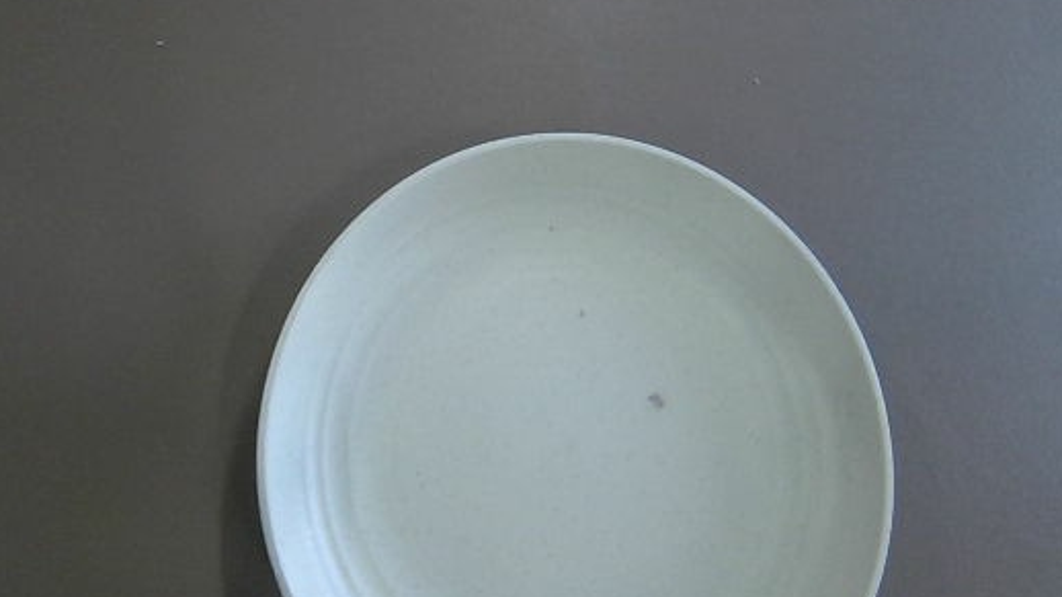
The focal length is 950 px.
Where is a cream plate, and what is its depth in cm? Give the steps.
Position in the image: (575, 394)
Endpoints: (261, 420), (886, 420)
Span in pixels = 886 - 261 = 625 px
Actual span ~ 19.9 cm
Depth = focal length * actual span / span in pixels = 950 * 19.9 / 625 = 30.2 cm
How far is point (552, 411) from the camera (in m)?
0.315
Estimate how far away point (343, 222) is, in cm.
32.9
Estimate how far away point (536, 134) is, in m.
0.317
